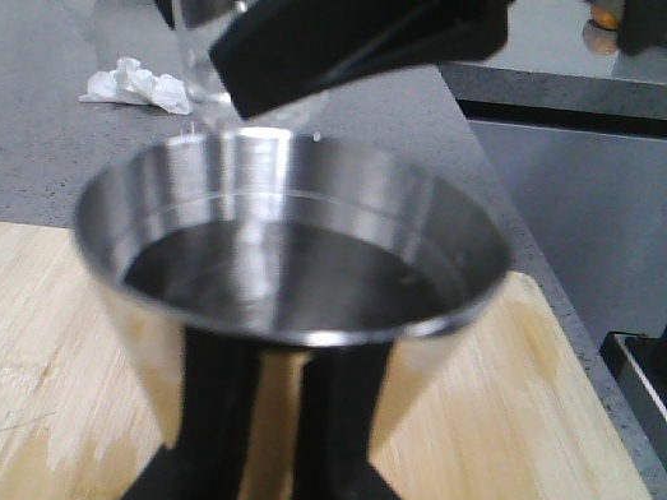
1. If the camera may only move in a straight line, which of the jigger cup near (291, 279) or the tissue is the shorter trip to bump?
the jigger cup
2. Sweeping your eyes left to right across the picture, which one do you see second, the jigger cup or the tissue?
the jigger cup
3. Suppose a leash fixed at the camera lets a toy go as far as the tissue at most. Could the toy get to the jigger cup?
yes
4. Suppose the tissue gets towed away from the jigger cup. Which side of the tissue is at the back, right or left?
right
